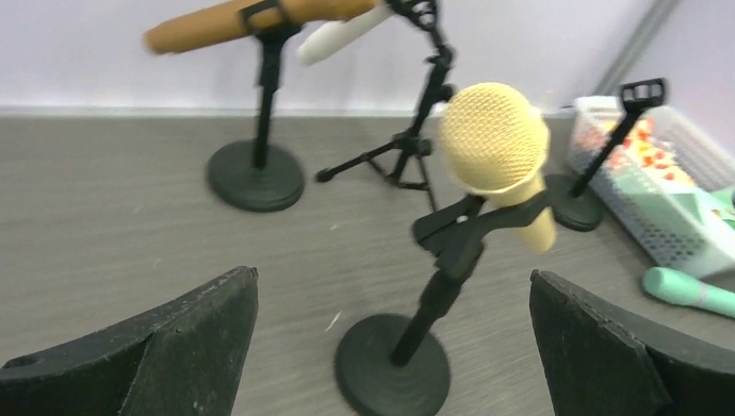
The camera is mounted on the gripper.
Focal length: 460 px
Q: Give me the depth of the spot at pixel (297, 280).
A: 468 mm
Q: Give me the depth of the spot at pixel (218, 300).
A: 121 mm
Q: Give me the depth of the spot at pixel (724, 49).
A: 722 mm
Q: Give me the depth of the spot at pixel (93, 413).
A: 72 mm
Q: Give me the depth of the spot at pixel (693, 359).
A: 69 mm
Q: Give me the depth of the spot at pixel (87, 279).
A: 414 mm
